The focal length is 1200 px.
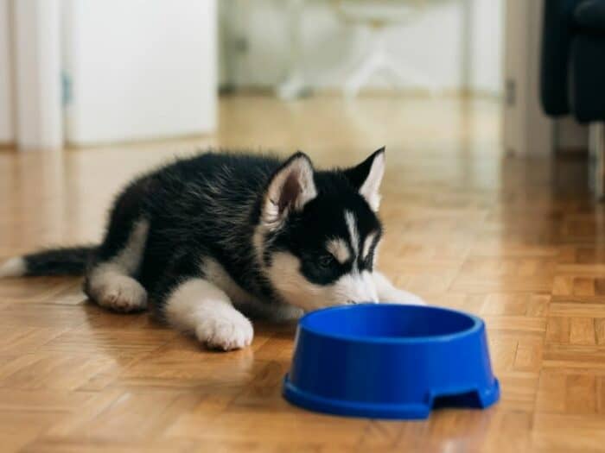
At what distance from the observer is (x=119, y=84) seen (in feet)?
20.3

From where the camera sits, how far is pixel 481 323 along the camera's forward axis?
1.72 meters

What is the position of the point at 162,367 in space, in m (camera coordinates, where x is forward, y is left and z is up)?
(1.91, 0.22, -0.23)

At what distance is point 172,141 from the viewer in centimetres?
635

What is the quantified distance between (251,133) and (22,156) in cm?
141

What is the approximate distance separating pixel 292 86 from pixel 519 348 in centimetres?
812

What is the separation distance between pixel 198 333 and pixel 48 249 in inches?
34.8

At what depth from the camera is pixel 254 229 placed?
2.14 meters

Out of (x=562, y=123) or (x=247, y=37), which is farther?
(x=247, y=37)

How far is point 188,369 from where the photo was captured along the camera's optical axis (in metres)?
1.89

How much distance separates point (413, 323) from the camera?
6.11ft

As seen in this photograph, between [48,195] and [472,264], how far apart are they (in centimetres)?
185

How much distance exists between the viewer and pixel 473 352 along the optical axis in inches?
65.2

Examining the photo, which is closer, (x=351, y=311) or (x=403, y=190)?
(x=351, y=311)

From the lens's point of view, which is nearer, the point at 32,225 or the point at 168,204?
the point at 168,204

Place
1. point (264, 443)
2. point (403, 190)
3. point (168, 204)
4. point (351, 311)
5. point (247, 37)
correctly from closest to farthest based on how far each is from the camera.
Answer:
point (264, 443), point (351, 311), point (168, 204), point (403, 190), point (247, 37)

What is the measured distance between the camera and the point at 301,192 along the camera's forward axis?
6.68ft

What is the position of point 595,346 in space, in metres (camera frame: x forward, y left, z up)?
(2.04, -0.50, -0.20)

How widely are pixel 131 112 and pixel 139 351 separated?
4.41 meters

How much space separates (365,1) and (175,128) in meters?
3.49

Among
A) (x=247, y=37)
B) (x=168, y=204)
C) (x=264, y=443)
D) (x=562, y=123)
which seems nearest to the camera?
(x=264, y=443)

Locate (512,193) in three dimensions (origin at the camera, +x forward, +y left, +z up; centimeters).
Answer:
(418, -74, 11)

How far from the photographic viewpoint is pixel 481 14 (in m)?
9.92
